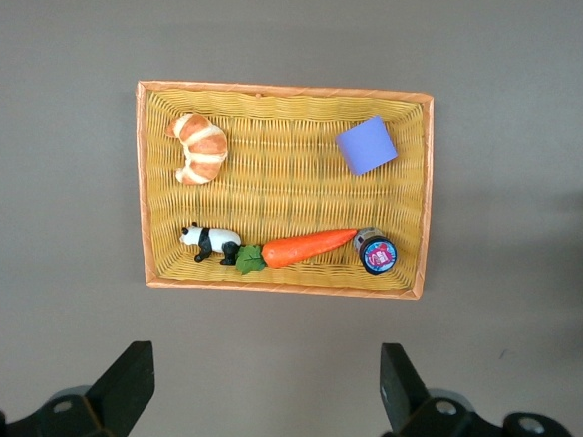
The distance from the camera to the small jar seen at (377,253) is 20 inches.
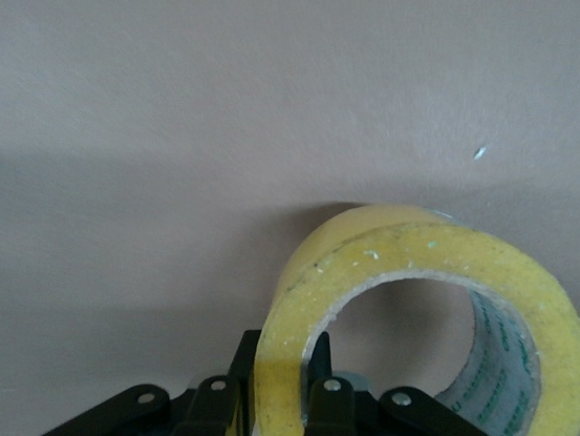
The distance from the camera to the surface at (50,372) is 8 inches.
